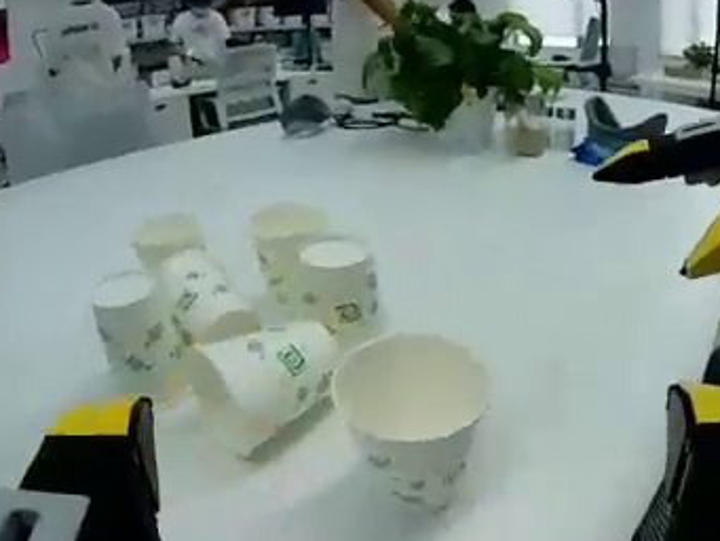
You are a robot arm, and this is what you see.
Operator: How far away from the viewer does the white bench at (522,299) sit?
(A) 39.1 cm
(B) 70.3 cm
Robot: A
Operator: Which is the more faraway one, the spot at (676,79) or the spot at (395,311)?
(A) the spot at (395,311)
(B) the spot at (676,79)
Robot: B
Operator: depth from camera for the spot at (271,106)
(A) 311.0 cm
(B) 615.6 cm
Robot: A
